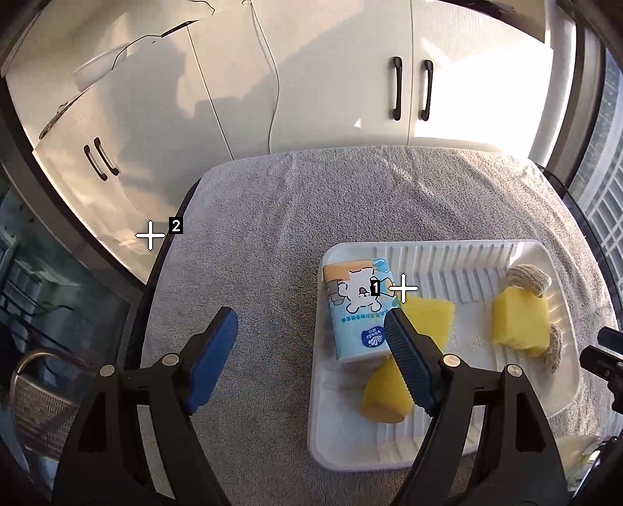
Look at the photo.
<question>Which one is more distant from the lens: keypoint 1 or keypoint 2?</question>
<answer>Keypoint 2.</answer>
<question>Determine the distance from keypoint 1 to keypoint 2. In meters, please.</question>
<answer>0.812 meters.</answer>
